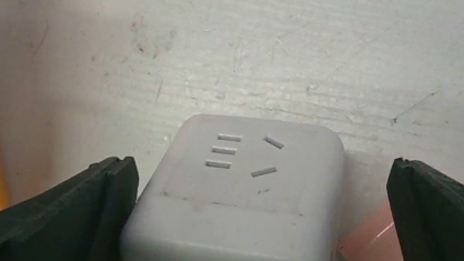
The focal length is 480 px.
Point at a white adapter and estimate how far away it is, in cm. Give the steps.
Pixel: (231, 228)
Edges: (123, 230), (334, 251)
Size in pixels = √((334 - 123)² + (251 - 230)²) = 212 px
True size ≈ 5.5 cm
Distance from the camera = focal length · true size / size in pixels = 480 · 5.5 / 212 = 12.5 cm
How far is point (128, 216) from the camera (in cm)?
14.1
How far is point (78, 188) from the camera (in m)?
0.112
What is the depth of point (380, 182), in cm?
18.9
